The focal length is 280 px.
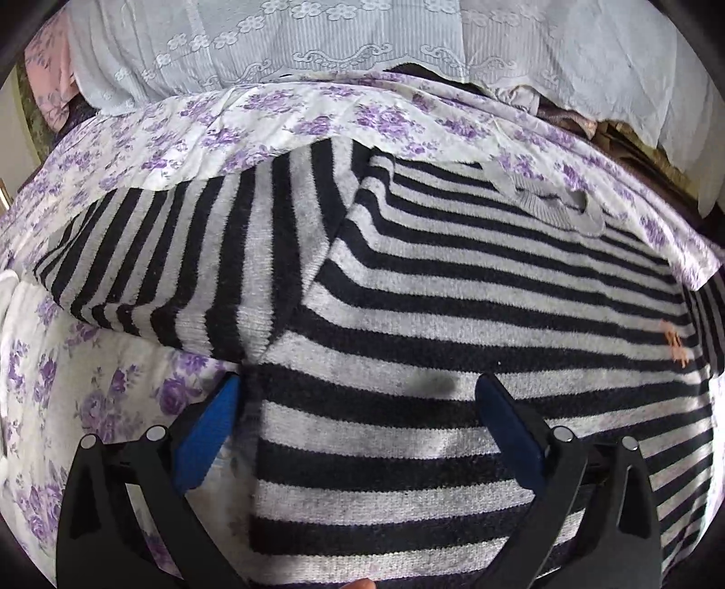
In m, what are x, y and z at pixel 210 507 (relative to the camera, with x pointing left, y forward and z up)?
(0.056, 0.071, -0.079)

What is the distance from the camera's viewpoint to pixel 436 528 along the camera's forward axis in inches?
3.10

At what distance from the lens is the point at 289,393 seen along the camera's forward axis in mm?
93

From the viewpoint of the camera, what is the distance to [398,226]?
168 millimetres

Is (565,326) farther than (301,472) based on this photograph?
Yes

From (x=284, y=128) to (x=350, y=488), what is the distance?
0.287 m

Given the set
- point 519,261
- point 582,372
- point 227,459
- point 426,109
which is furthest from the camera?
point 426,109

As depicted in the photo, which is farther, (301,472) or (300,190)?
(300,190)

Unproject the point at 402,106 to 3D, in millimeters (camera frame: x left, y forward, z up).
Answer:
(-53, 277, 230)

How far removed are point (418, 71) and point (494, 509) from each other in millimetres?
570

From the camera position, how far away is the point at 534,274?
15.8cm

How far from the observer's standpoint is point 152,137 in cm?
27.2

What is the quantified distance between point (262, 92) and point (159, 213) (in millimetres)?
257

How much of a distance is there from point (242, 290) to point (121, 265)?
4.29 inches

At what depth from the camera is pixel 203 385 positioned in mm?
97

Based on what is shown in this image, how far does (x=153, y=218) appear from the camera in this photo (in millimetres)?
157

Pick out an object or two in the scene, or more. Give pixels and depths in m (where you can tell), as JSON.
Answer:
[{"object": "black-and-grey striped sweater", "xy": [453, 317], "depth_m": 0.131}, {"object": "floral bedsheet", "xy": [68, 385]}]

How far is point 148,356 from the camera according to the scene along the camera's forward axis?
10.3 centimetres
